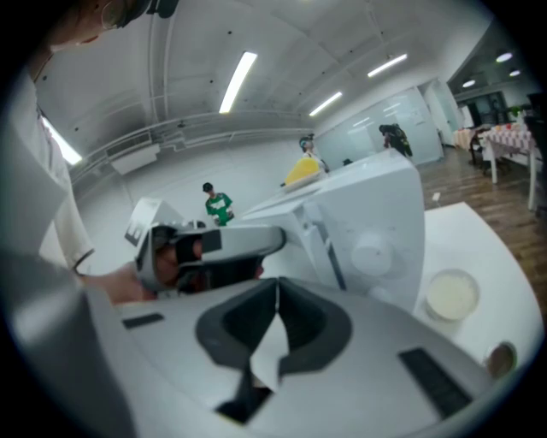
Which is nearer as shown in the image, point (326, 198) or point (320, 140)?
point (326, 198)

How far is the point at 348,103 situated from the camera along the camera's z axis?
341.7 cm

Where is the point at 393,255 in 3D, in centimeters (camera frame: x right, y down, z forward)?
(10.9, 3.8, 9.3)

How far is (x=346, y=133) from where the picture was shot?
4034 millimetres

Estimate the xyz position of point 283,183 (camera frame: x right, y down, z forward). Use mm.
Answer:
(198, -994, 3998)

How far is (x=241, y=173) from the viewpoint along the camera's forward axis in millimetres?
3319

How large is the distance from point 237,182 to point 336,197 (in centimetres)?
339.8

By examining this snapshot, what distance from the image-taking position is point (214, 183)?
9.611 ft

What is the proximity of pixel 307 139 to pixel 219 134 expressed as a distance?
203.8cm

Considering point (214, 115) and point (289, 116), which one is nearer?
point (214, 115)

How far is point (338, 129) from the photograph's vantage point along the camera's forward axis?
416.2 centimetres

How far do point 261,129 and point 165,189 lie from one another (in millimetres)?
2870

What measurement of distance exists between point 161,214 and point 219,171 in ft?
11.107

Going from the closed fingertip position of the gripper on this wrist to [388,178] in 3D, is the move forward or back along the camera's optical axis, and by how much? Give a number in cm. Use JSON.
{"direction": "back", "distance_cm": 2.6}

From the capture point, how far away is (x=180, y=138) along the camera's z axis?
2012 mm

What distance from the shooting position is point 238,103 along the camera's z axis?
9.443 ft

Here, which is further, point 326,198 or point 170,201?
point 170,201

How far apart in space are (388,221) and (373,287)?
9.1cm

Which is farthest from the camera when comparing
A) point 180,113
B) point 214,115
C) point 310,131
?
point 310,131

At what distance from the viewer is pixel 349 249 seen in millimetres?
130

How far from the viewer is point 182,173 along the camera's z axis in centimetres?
254.3

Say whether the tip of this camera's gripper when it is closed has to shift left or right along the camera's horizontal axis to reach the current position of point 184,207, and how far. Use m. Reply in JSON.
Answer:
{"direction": "left", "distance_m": 2.075}

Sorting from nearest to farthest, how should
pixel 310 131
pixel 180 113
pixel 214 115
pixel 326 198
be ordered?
pixel 326 198, pixel 180 113, pixel 214 115, pixel 310 131

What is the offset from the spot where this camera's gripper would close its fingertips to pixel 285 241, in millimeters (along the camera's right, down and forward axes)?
(15, -26, 21)

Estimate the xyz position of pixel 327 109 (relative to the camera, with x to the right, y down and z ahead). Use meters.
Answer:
(2.005, -4.154, 4.061)

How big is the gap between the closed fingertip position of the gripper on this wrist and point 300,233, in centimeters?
4.7

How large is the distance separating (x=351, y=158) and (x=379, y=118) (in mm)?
1780
